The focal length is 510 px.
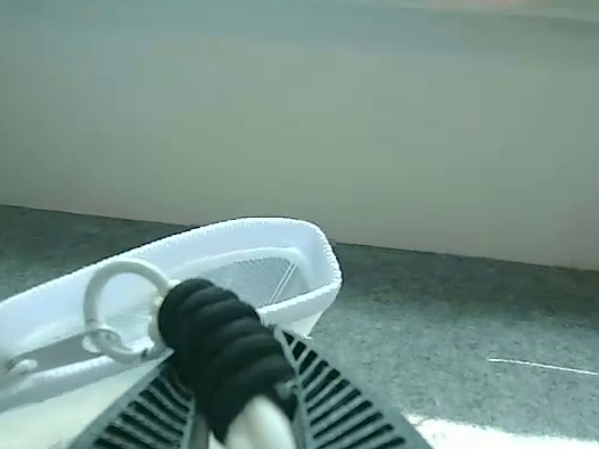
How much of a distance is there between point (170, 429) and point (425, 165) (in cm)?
45.0

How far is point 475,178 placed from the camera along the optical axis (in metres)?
0.51

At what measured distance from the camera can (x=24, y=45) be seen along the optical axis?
467mm

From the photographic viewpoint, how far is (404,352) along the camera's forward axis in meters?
0.41

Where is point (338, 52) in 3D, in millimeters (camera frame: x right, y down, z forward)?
(35, -154, 468)

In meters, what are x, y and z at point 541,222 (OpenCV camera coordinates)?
(0.246, -0.002, 0.527)

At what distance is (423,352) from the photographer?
410 mm

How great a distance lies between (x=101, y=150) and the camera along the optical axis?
20.01 inches

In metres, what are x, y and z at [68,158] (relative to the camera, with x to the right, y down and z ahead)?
(-0.231, -0.065, 0.516)

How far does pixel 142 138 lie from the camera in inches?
19.61

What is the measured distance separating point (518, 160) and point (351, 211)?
170mm

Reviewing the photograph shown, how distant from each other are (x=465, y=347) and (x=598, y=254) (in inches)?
8.58

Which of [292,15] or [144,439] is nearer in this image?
[144,439]

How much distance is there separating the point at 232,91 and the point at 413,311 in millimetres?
259

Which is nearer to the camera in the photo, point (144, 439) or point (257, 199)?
point (144, 439)

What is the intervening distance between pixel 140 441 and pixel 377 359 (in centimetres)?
33.3

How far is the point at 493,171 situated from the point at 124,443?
48.6 centimetres

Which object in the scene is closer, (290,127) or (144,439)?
(144,439)

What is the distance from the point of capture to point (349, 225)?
531 mm

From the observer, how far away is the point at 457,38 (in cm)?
45.7

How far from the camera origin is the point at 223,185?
1.700ft
